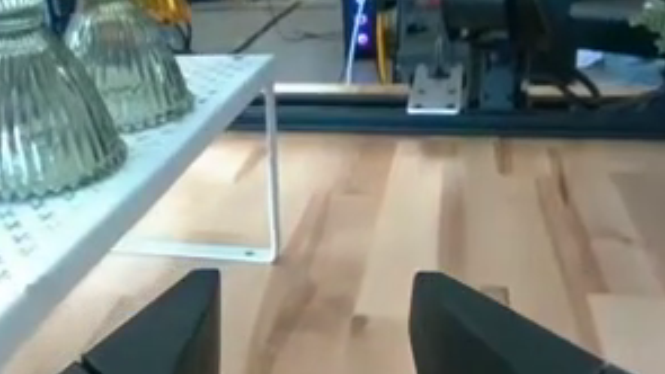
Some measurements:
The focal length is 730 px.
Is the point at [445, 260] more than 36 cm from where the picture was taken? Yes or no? Yes.
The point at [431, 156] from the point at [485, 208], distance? 11.8 cm.
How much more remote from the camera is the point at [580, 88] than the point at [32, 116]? 51.1 cm.
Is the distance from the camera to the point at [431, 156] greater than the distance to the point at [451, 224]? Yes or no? Yes.
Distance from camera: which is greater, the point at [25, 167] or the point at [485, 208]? The point at [485, 208].
